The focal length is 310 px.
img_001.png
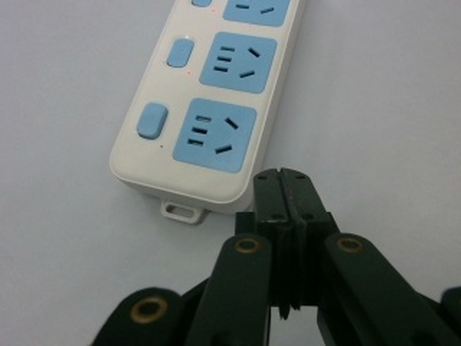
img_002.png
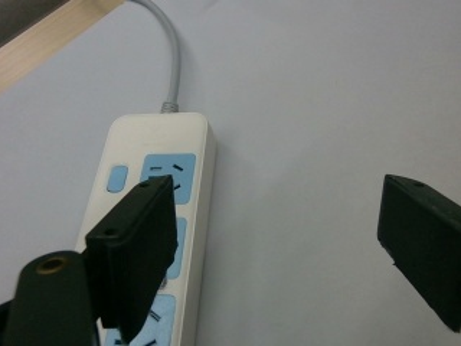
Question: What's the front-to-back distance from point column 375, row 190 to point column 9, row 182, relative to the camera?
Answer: about 2.3 inches

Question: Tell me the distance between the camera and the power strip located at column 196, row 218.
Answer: about 7.2 inches

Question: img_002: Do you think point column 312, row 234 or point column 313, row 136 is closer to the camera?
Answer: point column 312, row 234

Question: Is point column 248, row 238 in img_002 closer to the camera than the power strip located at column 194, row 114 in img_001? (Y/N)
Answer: N

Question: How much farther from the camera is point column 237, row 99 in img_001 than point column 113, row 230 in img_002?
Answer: 3.3 inches

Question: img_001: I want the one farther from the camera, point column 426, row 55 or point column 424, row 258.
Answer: point column 426, row 55

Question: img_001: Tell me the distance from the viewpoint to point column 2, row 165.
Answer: about 8.0 inches

